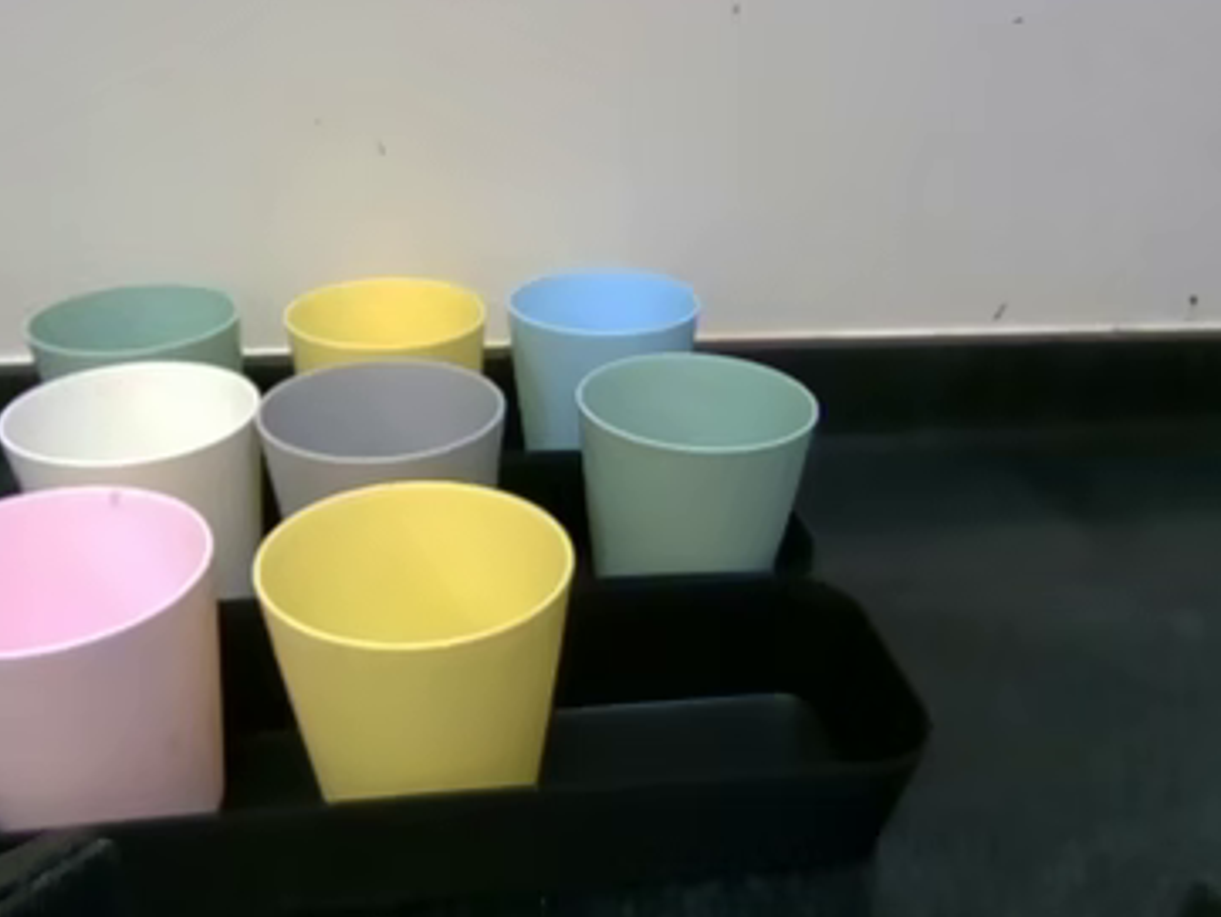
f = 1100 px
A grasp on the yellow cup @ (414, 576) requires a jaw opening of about 7 cm.
